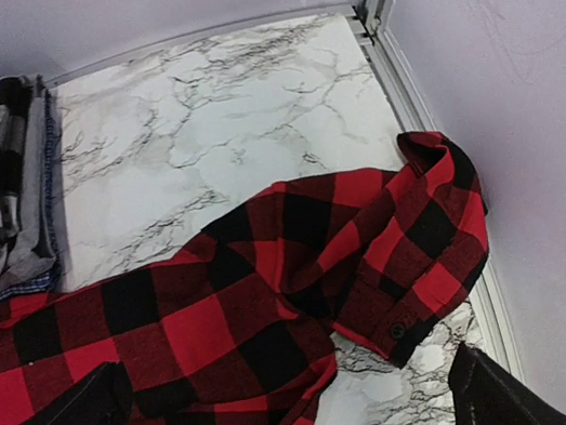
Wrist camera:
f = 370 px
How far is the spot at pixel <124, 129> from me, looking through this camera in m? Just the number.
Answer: 0.325
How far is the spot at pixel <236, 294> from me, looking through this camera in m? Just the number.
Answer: 0.237
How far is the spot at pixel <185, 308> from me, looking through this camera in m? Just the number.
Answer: 0.226
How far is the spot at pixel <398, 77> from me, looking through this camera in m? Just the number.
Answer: 0.372
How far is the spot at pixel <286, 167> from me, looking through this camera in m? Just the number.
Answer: 0.312
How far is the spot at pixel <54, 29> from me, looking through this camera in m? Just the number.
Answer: 0.299
